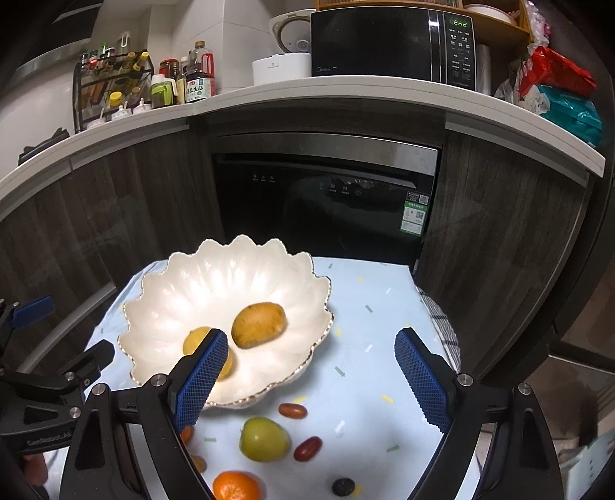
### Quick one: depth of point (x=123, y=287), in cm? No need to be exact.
~50cm

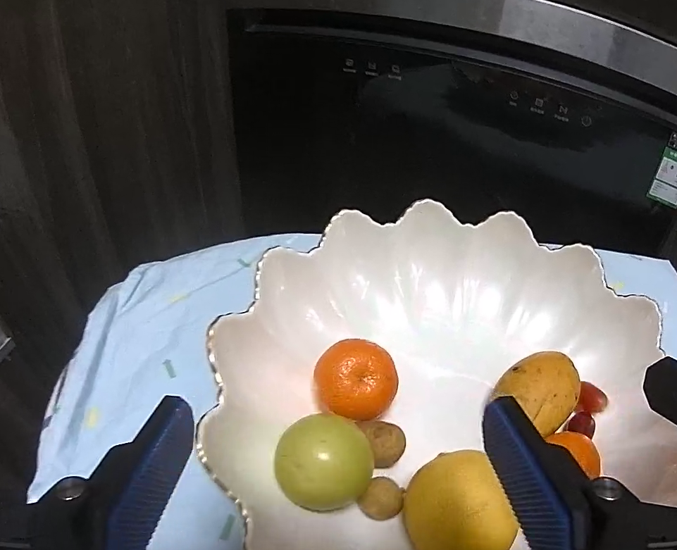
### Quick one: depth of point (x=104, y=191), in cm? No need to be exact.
~45cm

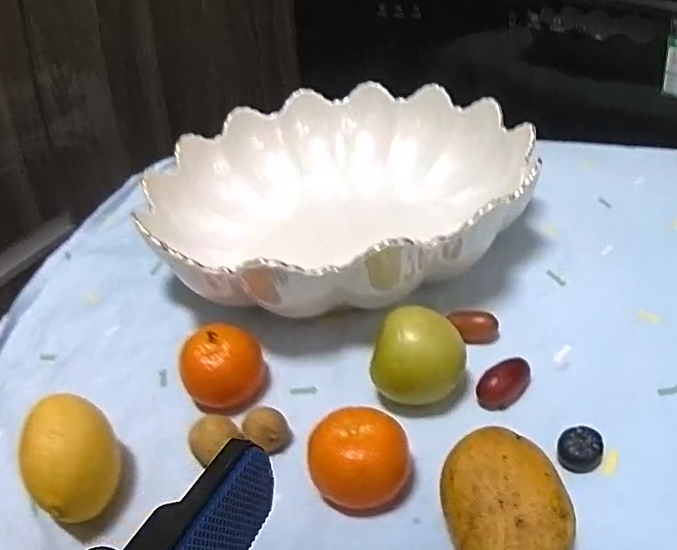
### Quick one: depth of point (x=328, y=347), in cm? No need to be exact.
~32cm

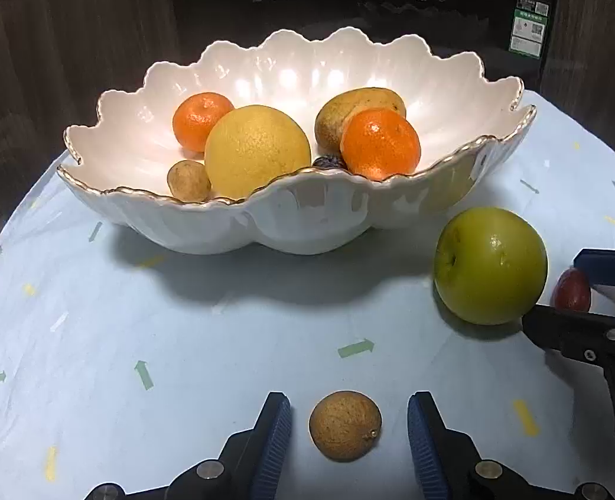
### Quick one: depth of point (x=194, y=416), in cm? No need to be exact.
~12cm

